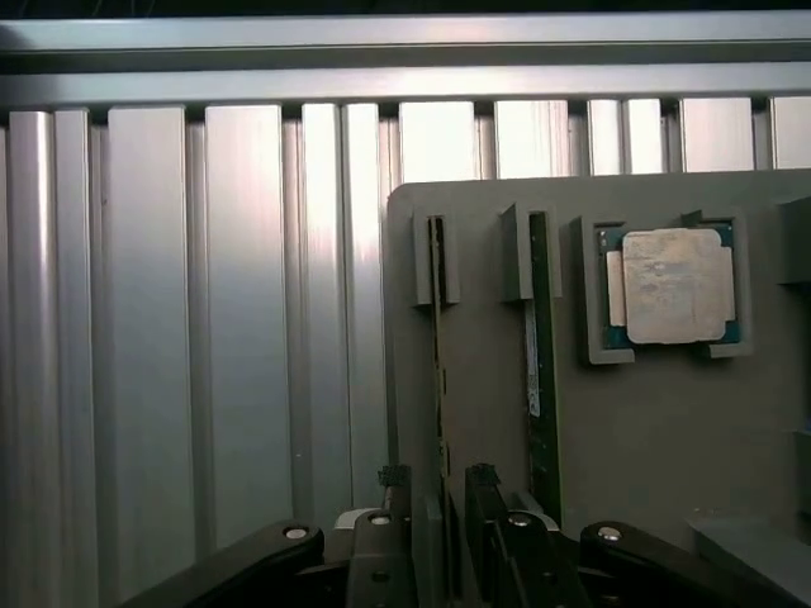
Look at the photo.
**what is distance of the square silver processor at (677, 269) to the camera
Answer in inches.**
7.4 in.

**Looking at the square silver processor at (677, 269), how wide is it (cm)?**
4.2 cm.

